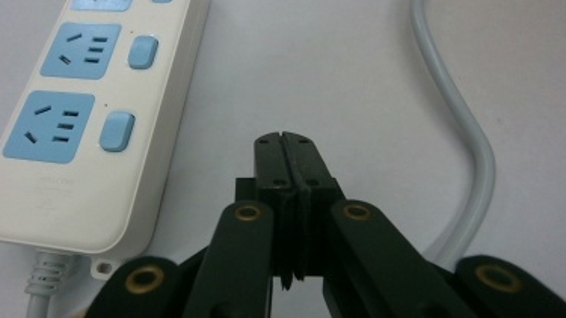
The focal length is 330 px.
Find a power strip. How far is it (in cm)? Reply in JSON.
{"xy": [67, 199], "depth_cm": 13.2}
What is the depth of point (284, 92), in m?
0.178
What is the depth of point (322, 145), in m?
0.164
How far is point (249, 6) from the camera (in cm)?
20.5
